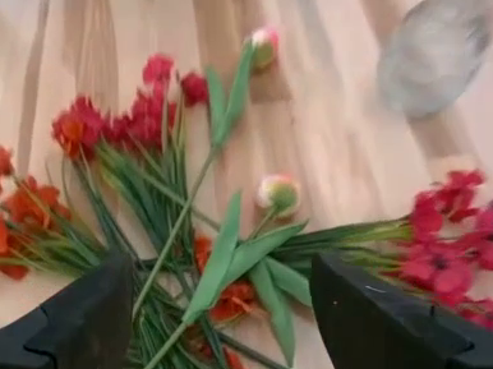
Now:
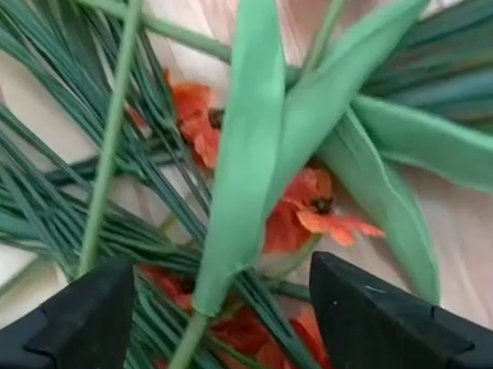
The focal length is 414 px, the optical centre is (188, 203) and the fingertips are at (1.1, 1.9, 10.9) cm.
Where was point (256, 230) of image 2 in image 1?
[215, 298]
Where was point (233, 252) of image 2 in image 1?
[201, 303]
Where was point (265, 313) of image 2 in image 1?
[210, 337]
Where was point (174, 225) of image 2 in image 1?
[182, 298]
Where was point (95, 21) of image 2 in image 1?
[170, 204]
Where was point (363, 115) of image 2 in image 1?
[268, 265]
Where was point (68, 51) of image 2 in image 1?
[156, 213]
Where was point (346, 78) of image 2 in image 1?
[260, 247]
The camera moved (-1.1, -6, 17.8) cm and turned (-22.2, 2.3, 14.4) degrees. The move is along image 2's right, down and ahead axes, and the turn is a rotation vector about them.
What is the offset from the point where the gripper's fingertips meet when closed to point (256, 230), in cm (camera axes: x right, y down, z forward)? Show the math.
In image 1: (215, 298)
Lens distortion: small
With the camera's turn undone = (215, 298) rotated by (22.2, -2.3, -14.4) degrees = (200, 129)
Disparity in y = 129 - 230 = -101 px
Pixels from centre = 129 - 203 = -74 px
Depth = (focal length · move down - pixels from centre · move ahead) / disparity = (414 · (-6) - (-74) · 17.8) / (-101) = (-2484 - (-1317.2)) / (-101) = -1166.8 / (-101) = 11.6 cm
Right of the camera = (x - centre x) · depth / focal length = (256 - 188) · 11.6 / 414 = 1.9 cm
Down from the camera = (y - centre y) · depth / focal length = (230 - 203) · 11.6 / 414 = 0.8 cm
Offset = (right, down, depth) - fingertips = (1.9, 0.8, 11.6) - (1.1, 1.9, 10.9) = (0.8, -1.1, 0.7) cm
If I closed now, would that point be between the fingertips? maybe
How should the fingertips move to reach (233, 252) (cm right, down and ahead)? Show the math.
In image 1: (201, 303)
Lens distortion: small
With the camera's turn undone = (201, 303) rotated by (22.2, -2.3, -14.4) degrees = (188, 138)
Disparity in y = 138 - 252 = -114 px
Pixels from centre = 138 - 203 = -65 px
Depth = (focal length · move down - pixels from centre · move ahead) / disparity = (414 · (-6) - (-65) · 17.8) / (-114) = (-2484 - (-1157)) / (-114) = -1327 / (-114) = 11.6 cm
Right of the camera = (x - centre x) · depth / focal length = (233 - 188) · 11.6 / 414 = 1.3 cm
Down from the camera = (y - centre y) · depth / focal length = (252 - 203) · 11.6 / 414 = 1.4 cm
Offset = (right, down, depth) - fingertips = (1.3, 1.4, 11.6) - (1.1, 1.9, 10.9) = (0.2, -0.5, 0.7) cm
If I closed now, would that point be between the fingertips? maybe
